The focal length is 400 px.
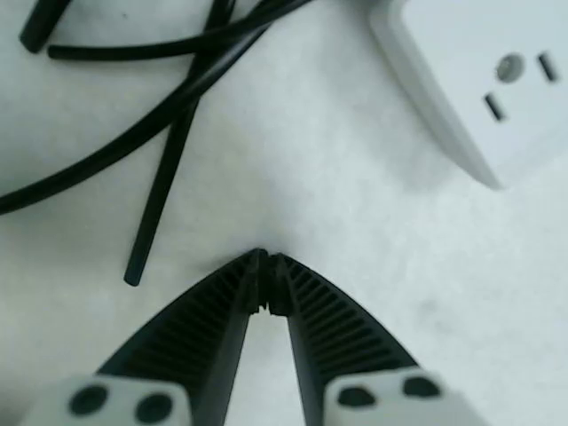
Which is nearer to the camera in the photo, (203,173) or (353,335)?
(353,335)

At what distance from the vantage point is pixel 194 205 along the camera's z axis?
12.1 centimetres

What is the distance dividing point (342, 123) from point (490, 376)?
108 mm

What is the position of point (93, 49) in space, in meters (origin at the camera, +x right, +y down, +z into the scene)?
(-0.046, -0.039, 0.101)

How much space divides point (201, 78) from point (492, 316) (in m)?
0.12

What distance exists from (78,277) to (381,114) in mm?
106

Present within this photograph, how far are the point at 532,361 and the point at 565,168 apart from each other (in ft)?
0.23

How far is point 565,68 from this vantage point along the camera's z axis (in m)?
0.09

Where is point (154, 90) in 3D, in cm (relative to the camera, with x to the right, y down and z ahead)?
(-3.4, -3.1, 10.9)

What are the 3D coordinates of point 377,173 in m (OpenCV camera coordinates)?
(0.029, -0.010, 0.118)

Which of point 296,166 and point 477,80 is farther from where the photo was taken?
point 296,166

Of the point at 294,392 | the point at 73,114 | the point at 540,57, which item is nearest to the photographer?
the point at 540,57

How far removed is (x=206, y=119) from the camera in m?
0.11

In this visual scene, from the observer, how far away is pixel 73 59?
102 mm

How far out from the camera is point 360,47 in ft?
0.35

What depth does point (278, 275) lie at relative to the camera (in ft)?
0.37

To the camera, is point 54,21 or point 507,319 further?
point 507,319

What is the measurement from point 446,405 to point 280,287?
0.174ft

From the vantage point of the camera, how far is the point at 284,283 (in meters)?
0.11

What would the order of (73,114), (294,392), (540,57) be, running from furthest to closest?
(294,392) > (73,114) > (540,57)

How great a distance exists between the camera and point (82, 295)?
13.2 cm

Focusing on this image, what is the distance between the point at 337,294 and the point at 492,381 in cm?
8.6

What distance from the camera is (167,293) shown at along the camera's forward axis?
13.2 centimetres
